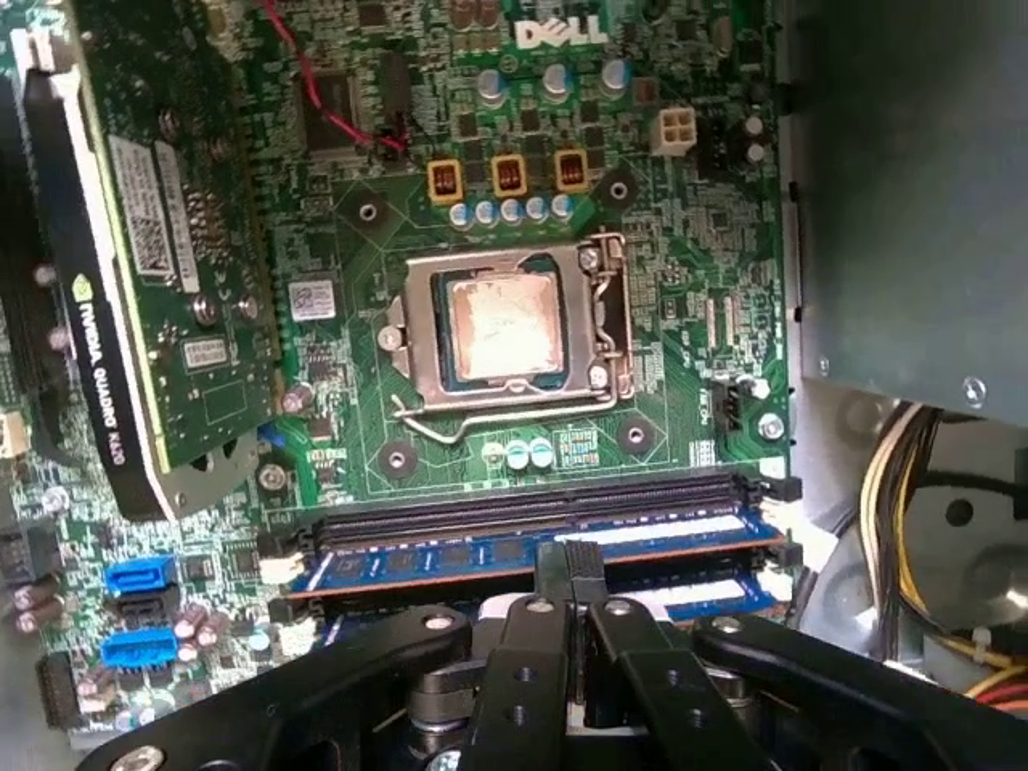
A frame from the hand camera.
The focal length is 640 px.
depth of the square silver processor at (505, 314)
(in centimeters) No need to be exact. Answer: Roughly 19 centimeters.
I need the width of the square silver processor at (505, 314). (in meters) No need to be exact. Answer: About 0.03 meters, judging by the image.
